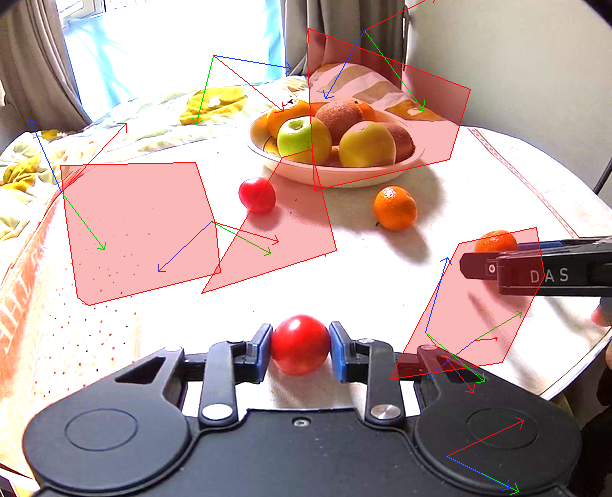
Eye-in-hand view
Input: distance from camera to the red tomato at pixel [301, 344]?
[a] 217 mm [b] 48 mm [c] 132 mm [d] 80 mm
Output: [c] 132 mm
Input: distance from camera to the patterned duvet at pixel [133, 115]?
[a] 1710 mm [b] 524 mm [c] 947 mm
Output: [c] 947 mm
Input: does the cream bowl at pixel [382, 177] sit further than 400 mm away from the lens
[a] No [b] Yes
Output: [a] No
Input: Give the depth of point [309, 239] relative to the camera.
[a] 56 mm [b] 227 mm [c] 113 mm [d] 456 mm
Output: [b] 227 mm
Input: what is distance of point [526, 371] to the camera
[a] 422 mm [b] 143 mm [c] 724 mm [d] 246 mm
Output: [b] 143 mm
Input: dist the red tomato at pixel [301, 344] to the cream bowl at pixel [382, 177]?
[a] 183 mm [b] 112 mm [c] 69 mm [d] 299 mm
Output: [a] 183 mm
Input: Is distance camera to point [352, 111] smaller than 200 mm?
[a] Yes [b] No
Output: [b] No
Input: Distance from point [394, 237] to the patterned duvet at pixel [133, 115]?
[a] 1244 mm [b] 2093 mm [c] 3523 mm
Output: [a] 1244 mm
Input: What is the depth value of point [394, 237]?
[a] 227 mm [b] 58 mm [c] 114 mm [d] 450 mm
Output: [a] 227 mm
